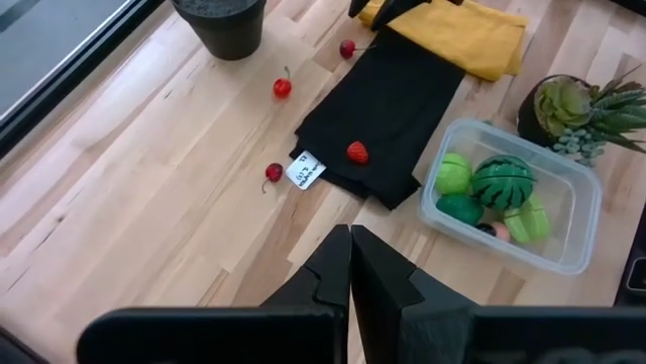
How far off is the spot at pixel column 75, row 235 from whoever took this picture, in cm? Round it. roughly 38 cm
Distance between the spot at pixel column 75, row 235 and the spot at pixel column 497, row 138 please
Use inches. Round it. roughly 19 in
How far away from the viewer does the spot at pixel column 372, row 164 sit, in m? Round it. roughly 0.41 m
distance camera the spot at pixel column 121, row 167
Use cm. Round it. roughly 40 cm
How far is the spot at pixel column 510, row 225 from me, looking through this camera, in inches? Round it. roughly 15 in
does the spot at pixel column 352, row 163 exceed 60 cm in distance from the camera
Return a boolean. false
